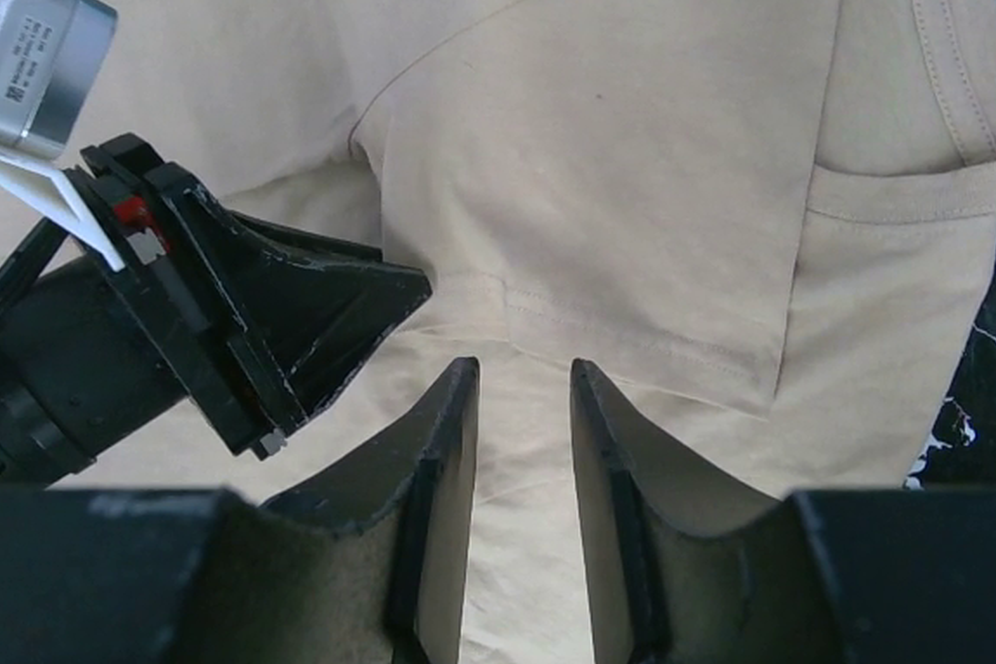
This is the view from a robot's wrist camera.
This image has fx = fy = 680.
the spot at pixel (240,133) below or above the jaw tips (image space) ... above
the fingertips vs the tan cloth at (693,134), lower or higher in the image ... lower
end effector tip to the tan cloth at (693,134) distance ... 14.6 cm
